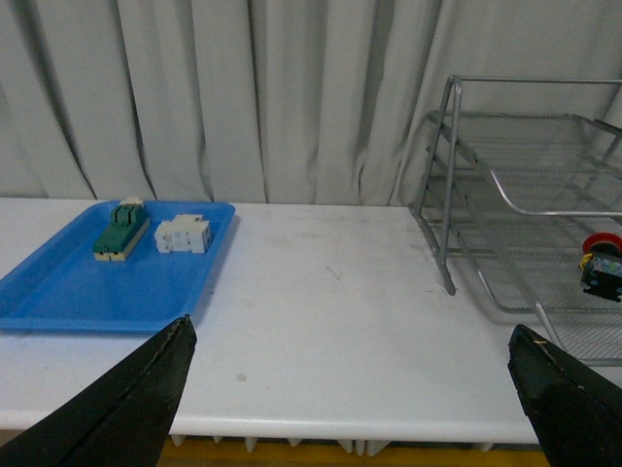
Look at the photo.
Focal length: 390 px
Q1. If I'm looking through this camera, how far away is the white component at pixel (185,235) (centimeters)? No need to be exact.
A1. 59 cm

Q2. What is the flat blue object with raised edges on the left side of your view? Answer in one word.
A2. Tray

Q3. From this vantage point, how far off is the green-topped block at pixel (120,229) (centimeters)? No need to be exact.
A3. 61 cm

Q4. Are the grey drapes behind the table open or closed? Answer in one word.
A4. Closed

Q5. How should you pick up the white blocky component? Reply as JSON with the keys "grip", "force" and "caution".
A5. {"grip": "close the jaws on two opposite sides of its body", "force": "gentle but firm", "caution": "lift straight up and avoid knocking the part beside it"}

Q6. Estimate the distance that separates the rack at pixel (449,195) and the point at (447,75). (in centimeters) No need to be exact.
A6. 21 cm

